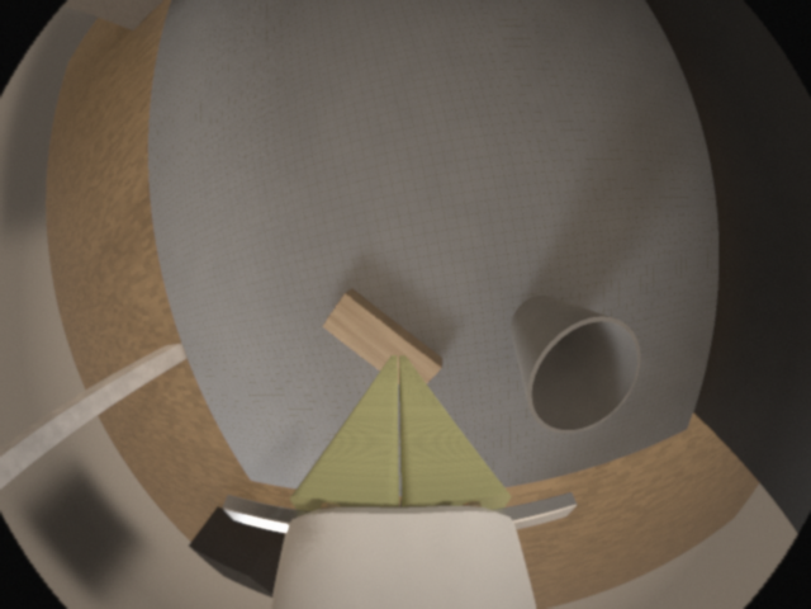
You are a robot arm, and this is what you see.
### What's the distance between the gripper's fingertips and the spot at pixel [681, 366] in metres? Roughly is fine. Number only.
0.40

### What's the distance between the gripper's fingertips and the block at [379, 336] in metres? Roughly is fine. Number only.
0.12

### What's the distance between the gripper's fingertips and the spot at pixel [392, 189] in metres? Roughly is fine. Number only.
0.17

### What's the distance between the gripper's fingertips and the spot at pixel [212, 294] in metres? Roughly is fine. Number only.
0.30

